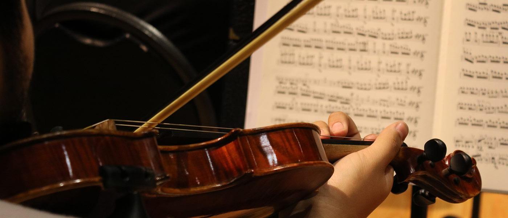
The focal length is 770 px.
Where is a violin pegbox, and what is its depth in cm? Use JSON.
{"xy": [437, 173], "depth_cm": 73.5}
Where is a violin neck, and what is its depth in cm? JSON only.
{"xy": [342, 148], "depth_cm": 71.9}
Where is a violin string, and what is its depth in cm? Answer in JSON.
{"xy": [212, 127], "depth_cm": 69.7}
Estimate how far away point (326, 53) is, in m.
1.08
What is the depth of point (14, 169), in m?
0.53
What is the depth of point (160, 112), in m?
0.79
